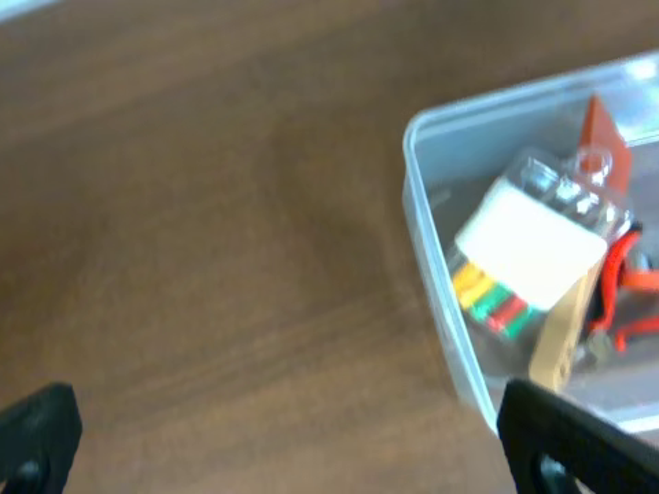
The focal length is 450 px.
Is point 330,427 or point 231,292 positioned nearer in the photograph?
point 330,427

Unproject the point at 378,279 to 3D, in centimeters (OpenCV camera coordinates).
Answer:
(3.6, 2.4, 34.0)

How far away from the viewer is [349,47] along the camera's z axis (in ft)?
1.281

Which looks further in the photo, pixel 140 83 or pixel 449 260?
pixel 140 83

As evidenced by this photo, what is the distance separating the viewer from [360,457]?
310 millimetres

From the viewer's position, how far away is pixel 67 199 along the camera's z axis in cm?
36.3

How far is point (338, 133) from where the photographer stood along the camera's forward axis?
370 mm

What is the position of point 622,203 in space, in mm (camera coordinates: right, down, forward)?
(172, -26, 276)

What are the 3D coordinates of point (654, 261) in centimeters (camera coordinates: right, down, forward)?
(22.6, 1.0, 32.8)

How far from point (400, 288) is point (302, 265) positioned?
7.5 cm

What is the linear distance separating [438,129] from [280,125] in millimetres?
152

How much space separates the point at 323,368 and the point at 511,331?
0.430ft

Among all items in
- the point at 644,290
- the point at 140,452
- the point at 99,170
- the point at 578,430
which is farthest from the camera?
the point at 99,170

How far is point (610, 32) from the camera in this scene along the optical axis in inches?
15.23

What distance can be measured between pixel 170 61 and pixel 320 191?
0.188 m

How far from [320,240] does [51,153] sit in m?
0.253

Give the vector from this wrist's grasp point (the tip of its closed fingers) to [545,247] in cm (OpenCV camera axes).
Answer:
(13.7, -3.4, 18.2)

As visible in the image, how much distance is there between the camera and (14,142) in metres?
0.378

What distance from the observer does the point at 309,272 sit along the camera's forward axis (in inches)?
13.47

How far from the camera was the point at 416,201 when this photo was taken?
0.257 metres

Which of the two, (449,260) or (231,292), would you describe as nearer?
(449,260)

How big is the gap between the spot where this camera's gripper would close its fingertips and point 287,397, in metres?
0.239

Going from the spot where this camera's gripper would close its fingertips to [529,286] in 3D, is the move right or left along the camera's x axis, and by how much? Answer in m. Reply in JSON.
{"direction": "right", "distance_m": 0.132}

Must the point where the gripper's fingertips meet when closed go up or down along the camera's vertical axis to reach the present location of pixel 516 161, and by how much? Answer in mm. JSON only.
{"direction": "up", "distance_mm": 86}

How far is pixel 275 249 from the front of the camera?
347 mm

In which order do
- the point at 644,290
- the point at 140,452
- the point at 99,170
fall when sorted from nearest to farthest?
the point at 140,452, the point at 644,290, the point at 99,170
